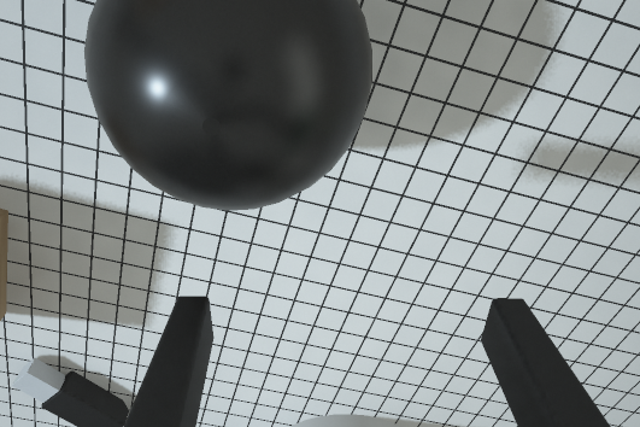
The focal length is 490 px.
Q1. What's the approach-axis offset to the ball at x=229, y=93 from the fingertips? Answer in a sentence.
A1. The gripper's remaining advance to be level with the ball at x=229, y=93 is 0.016 m.

Q2. What's the approach-axis offset to the plug at x=72, y=398 from the fingertips? Answer in a sentence.
A2. The gripper's remaining advance to be level with the plug at x=72, y=398 is 0.075 m.

Q3. What's the approach-axis offset to pixel x=377, y=420 from the fingertips? Answer in a sentence.
A3. The gripper's remaining advance to be level with pixel x=377, y=420 is 0.085 m.

Q4. What's the approach-axis offset to pixel x=233, y=329 from the fingertips? Answer in a sentence.
A4. The gripper's remaining advance to be level with pixel x=233, y=329 is 0.085 m.

